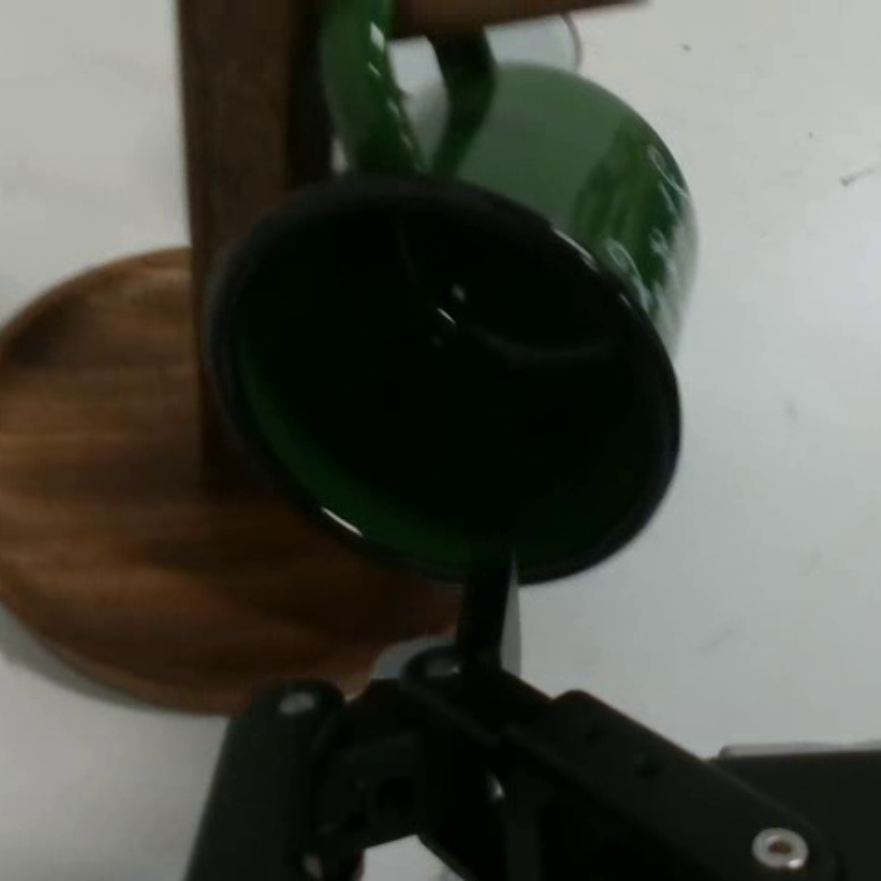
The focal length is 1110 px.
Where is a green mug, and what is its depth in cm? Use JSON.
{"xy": [441, 331], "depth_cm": 28.5}
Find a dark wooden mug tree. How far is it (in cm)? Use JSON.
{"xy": [164, 573], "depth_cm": 27.1}
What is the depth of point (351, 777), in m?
0.125
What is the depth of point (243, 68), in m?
0.205
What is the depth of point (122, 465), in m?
0.288
